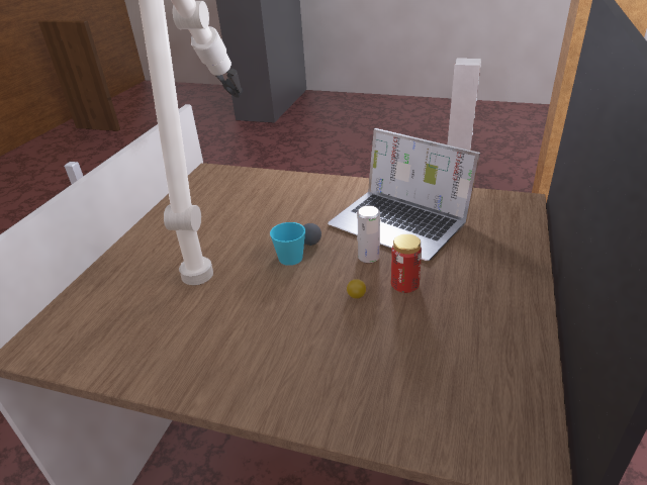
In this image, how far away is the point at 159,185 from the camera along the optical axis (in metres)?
1.519

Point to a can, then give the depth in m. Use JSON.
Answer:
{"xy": [368, 233], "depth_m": 1.169}

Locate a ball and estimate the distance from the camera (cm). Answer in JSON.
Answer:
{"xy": [356, 288], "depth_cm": 109.5}

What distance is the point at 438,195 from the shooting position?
1347mm

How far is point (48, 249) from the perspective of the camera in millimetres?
1145

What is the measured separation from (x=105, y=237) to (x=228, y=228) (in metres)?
0.318

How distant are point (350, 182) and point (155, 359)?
809 millimetres

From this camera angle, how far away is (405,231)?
1.303 m

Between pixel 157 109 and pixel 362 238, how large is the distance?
1.720ft

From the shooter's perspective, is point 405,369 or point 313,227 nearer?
point 405,369

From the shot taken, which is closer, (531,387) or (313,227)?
(531,387)

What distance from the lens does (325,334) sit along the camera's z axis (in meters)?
1.036

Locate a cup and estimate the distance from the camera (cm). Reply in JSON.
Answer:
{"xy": [290, 249], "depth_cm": 119.6}

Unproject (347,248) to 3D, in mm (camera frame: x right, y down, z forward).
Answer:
(60, 14, 1280)

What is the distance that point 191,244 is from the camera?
114.3 cm

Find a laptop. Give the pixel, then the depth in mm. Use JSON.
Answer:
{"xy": [416, 191], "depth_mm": 1384}

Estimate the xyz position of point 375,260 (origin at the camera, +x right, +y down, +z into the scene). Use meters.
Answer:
(0.125, 0.043, 1.218)

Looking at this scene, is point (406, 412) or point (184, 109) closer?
point (406, 412)

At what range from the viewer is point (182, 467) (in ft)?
5.302

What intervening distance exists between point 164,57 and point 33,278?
56.7 centimetres

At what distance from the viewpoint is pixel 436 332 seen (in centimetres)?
102.3
